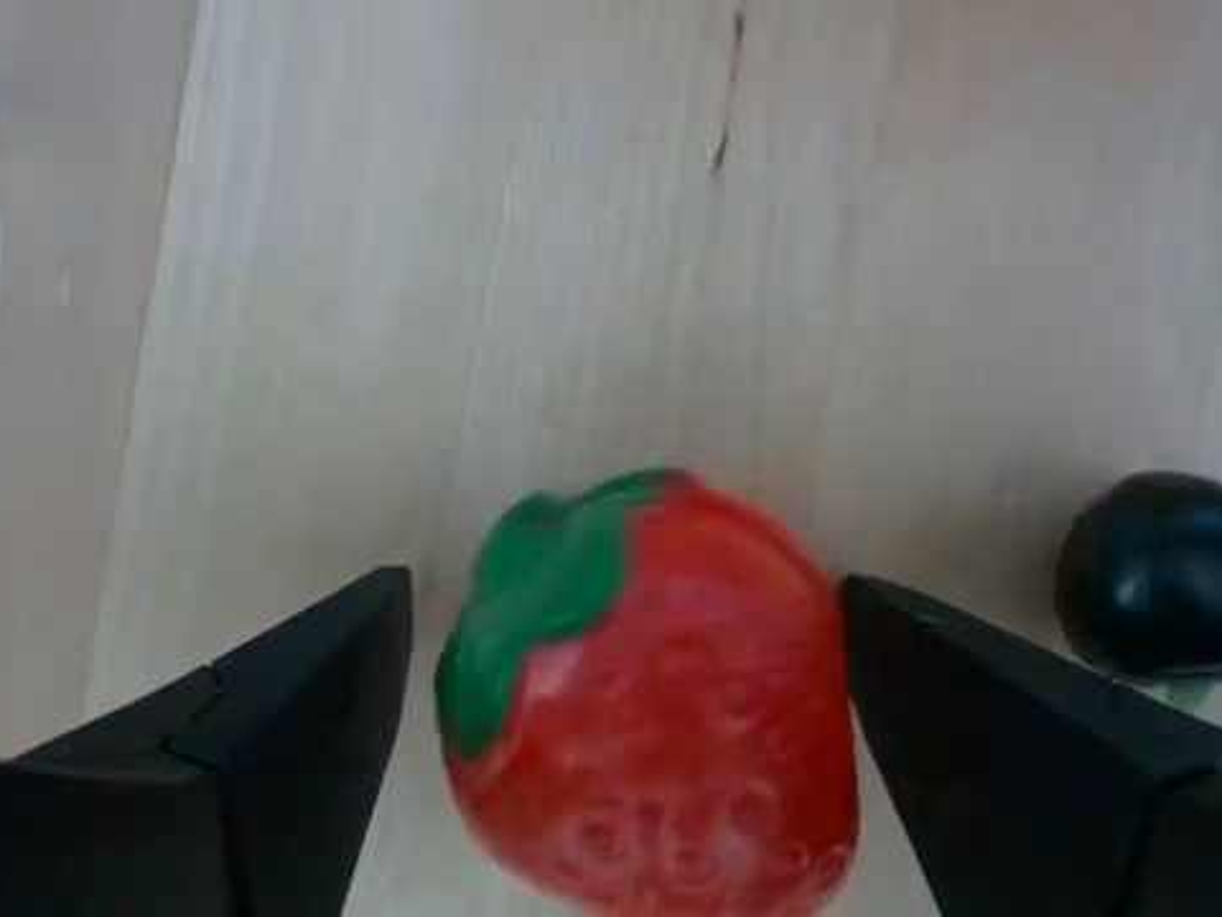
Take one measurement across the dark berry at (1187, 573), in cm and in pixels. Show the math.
Physical size ≈ 2.3 cm
Endpoints: (1187, 475), (1187, 681)
Size in pixels = 681 − 475 = 206 px
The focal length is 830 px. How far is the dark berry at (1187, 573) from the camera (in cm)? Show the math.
Depth = focal length × physical size / size in pixels = 830 × 2.3 / 206 = 9.3 cm
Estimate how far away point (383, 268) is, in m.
0.107
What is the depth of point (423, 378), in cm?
10.7
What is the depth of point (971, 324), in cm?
10.0
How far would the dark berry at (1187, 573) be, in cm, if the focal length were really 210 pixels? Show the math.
Depth = focal length × physical size / size in pixels = 210 × 2.3 / 206 = 2.3 cm
